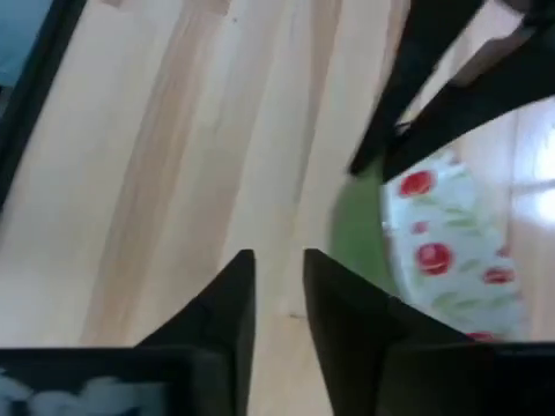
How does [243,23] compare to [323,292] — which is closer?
[323,292]

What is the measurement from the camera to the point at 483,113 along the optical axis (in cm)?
12.5

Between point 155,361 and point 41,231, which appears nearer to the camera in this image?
point 155,361

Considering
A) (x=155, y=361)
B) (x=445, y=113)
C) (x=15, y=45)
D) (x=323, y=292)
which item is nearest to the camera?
(x=155, y=361)

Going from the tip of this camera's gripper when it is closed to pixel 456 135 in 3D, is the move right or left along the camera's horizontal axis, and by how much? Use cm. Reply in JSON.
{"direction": "right", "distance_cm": 5.8}

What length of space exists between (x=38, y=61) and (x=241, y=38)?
0.14 meters

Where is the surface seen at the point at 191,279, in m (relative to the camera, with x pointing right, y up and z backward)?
(-0.057, -0.047, -0.246)

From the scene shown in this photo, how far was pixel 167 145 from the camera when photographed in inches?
10.10

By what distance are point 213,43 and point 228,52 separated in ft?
0.04

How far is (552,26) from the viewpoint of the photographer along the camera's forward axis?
11.0cm

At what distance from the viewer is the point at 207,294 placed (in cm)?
7.6

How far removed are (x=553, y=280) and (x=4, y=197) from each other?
1.399 ft

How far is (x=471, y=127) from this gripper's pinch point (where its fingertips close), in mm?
79

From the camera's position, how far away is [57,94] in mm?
240

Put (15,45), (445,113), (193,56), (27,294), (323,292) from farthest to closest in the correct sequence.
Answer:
(15,45), (193,56), (27,294), (445,113), (323,292)

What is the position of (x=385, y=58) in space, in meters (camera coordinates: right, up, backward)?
(0.091, 0.127, -0.325)

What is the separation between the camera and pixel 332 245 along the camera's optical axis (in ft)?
0.92

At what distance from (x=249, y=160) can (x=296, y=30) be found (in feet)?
0.39

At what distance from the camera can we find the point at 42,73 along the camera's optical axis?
0.24 m

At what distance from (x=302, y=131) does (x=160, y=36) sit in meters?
0.13

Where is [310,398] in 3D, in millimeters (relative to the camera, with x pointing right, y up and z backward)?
(22, -129, -256)

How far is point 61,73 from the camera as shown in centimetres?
24.3

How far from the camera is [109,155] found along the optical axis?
24.3cm

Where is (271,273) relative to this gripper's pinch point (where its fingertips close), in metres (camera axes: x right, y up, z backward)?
(-0.008, -0.027, -0.153)

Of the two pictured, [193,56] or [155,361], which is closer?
[155,361]

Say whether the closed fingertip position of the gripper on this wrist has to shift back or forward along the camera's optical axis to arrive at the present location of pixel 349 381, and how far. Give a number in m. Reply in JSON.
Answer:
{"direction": "back", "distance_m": 0.036}

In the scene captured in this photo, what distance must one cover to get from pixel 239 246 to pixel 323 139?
0.11 m
